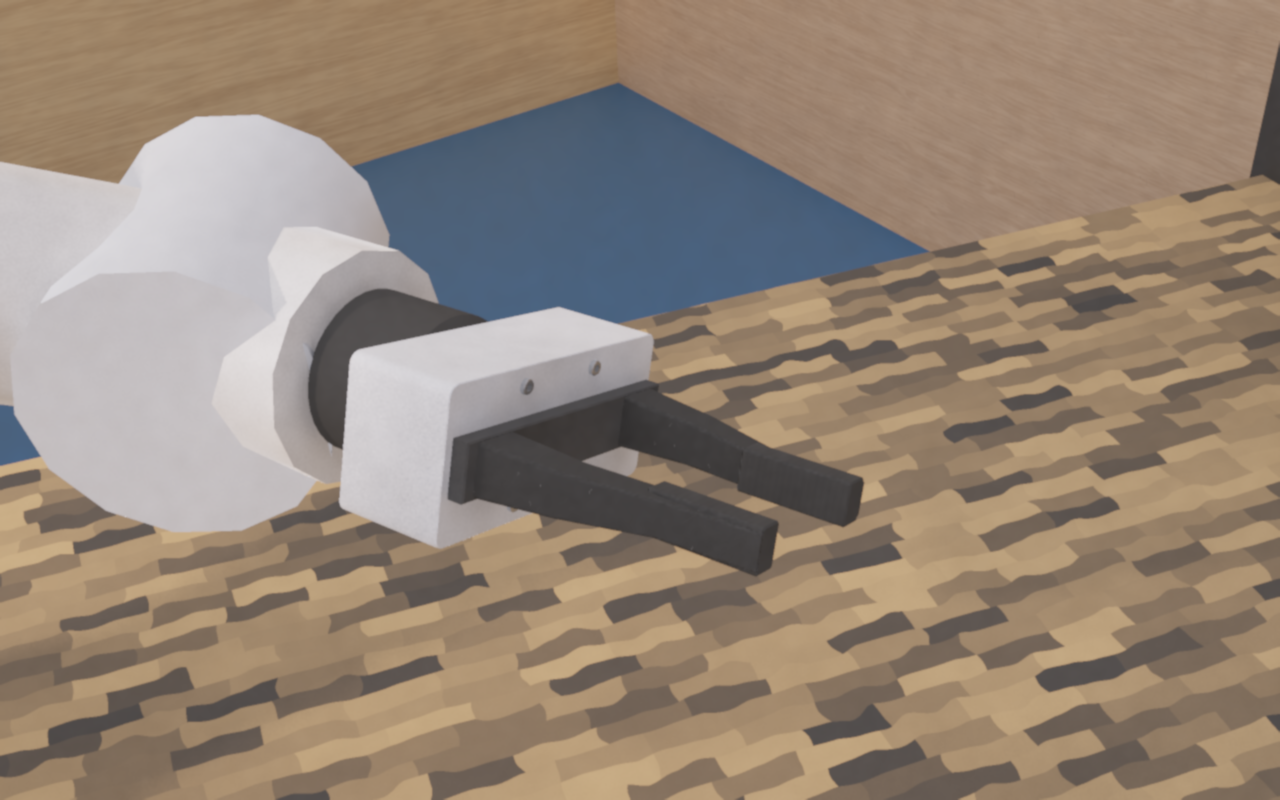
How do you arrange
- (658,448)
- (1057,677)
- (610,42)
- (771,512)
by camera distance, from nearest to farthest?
(658,448), (1057,677), (771,512), (610,42)

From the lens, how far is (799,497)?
432mm

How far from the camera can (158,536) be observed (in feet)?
2.585

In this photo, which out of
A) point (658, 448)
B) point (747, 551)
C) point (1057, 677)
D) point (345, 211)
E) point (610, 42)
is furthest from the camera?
point (610, 42)

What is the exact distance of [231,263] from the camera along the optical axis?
464 millimetres

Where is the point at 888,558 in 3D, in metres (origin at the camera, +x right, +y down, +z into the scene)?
(0.126, 0.080, 0.753)

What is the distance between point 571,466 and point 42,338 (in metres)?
0.182

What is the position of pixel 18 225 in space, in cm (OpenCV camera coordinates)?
(-19.4, -5.4, 46.5)

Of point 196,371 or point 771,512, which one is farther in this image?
point 771,512

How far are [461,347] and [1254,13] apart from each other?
191.5 cm

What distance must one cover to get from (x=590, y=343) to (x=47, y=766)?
36.4cm

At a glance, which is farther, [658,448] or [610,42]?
[610,42]

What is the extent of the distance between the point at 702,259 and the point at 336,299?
2.344 m

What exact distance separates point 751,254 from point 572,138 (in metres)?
0.641

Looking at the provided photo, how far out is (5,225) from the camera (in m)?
0.463

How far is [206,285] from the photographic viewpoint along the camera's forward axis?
45.2 centimetres

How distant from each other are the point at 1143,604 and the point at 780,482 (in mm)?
358

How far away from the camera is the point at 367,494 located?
16.81 inches

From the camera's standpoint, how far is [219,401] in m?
0.475

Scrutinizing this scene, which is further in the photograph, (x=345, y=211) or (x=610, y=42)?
(x=610, y=42)

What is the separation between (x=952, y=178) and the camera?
8.749 ft

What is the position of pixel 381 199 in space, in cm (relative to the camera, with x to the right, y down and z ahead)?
(-52.8, -40.9, 304.0)

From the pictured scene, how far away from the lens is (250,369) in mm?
461
